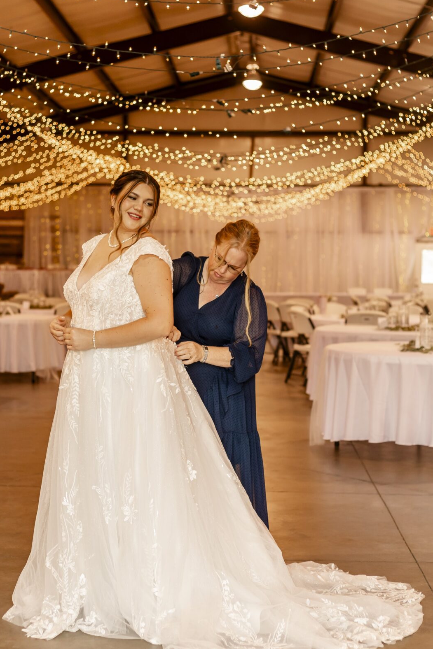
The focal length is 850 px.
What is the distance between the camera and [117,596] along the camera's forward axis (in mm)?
2653

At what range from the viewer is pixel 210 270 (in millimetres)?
3108

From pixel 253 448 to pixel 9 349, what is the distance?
253 inches

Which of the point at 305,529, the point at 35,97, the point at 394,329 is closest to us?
the point at 305,529

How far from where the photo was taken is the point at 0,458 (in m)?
5.40

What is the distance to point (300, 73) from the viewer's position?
16306 mm

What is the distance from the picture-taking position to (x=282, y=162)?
17.7m

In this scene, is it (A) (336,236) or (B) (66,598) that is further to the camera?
(A) (336,236)

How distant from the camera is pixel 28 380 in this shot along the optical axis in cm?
966

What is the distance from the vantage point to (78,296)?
274cm

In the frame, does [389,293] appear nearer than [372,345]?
No

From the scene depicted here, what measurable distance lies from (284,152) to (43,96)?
17.1 ft

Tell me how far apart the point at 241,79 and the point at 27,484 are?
14.2 meters

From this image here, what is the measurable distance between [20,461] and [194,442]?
9.29ft

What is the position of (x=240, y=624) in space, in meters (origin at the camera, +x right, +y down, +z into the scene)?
(0.07, 0.91, 2.57)

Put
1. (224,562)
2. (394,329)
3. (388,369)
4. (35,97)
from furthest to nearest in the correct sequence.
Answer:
(35,97), (394,329), (388,369), (224,562)

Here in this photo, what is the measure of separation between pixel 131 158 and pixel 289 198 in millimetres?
3781

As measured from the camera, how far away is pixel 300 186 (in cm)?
1749

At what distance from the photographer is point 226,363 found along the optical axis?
9.88 ft

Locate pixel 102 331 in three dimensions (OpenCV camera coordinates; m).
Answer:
(-0.36, 0.02, 2.65)

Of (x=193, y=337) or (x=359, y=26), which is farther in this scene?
(x=359, y=26)

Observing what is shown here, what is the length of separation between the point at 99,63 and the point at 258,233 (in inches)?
350

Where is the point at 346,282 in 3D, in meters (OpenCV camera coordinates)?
(2.72, -0.88, 17.74)
